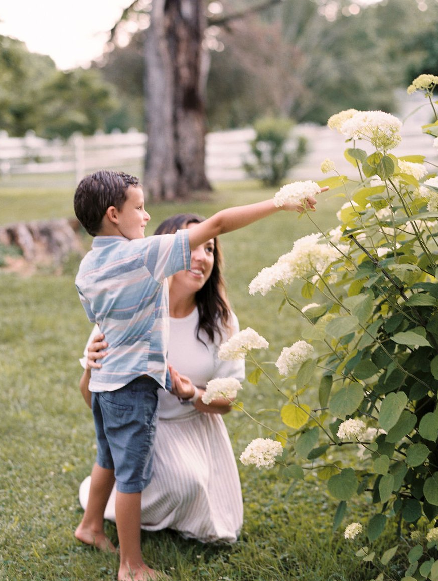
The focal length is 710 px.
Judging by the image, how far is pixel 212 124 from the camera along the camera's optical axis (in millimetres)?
30481

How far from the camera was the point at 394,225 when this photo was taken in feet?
5.25

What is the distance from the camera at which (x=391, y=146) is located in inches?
61.8

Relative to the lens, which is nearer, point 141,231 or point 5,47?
point 141,231

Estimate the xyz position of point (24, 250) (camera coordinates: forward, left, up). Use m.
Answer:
(7.36, 2.02, 0.41)

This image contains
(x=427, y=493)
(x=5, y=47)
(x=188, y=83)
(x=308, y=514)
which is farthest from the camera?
(x=188, y=83)

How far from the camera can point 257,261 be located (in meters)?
6.80

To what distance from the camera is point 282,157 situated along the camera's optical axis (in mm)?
13295

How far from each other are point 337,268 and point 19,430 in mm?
2158

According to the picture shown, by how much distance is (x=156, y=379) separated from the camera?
2.12 metres

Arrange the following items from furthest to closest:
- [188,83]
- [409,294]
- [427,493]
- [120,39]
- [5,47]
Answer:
1. [120,39]
2. [188,83]
3. [5,47]
4. [409,294]
5. [427,493]

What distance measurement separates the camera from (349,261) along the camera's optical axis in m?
1.87

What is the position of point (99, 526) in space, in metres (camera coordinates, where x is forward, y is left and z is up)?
(2.47, 0.42, -0.83)

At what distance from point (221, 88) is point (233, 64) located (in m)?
1.19

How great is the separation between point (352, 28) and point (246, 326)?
130 feet

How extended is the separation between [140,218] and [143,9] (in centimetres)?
1837

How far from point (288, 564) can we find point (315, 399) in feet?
5.21

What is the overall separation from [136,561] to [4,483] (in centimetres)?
93

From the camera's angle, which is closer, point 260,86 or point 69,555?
point 69,555

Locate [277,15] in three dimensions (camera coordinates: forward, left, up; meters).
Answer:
(41.35, -3.37, 15.99)

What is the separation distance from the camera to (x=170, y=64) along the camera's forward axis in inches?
392

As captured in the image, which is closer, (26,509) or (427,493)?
(427,493)

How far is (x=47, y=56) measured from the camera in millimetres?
15954
